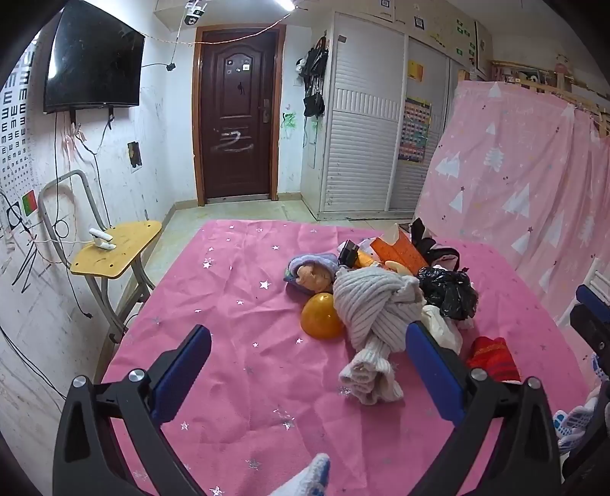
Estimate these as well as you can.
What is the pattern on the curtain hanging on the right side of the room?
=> White trees
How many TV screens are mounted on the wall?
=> Just one
Tell me if the red knit hat at (492, 357) is farther away than the orange carton at (400, 250).
=> no
So how far away from us is the orange ball at (322, 315) in this picture? (Unit: m)
=> approx. 0.201 metres
Depth-wise, which is further back, the crumpled black plastic bag at (448, 292) or the spot at pixel (255, 145)?
=> the spot at pixel (255, 145)
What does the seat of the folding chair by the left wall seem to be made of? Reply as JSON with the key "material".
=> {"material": "wood"}
